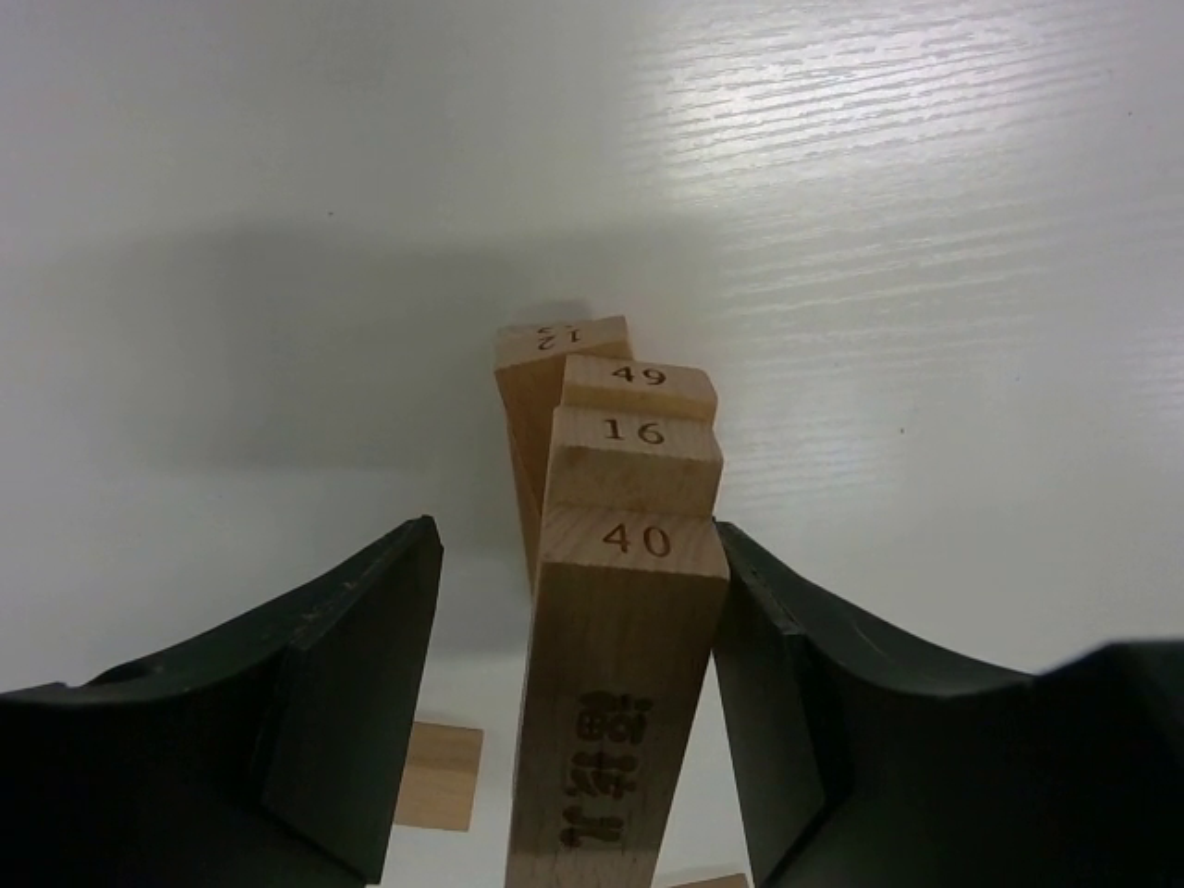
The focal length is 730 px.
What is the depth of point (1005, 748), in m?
0.044
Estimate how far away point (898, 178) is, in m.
0.140
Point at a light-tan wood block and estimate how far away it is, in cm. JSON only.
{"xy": [631, 592], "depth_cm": 10.0}
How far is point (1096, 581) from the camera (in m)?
0.182
